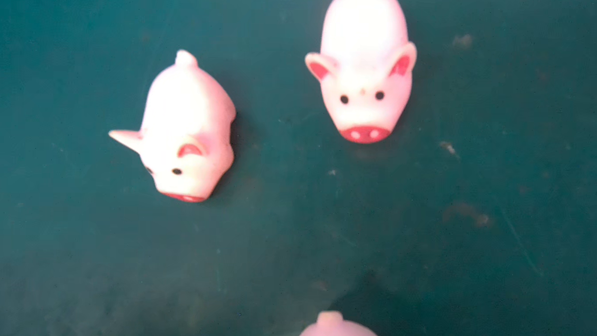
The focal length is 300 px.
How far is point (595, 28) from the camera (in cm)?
10.6
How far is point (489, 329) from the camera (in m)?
0.10
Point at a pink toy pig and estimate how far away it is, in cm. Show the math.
Location: (181, 141)
Opposite edges: (151, 174), (223, 88)
Apparent size = √((223 - 151)² + (174 - 88)²) = 112 px
Real size ≈ 4.0 cm
Distance = focal length × real size / apparent size = 300 × 4.0 / 112 = 10.7 cm
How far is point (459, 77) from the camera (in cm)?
11.4
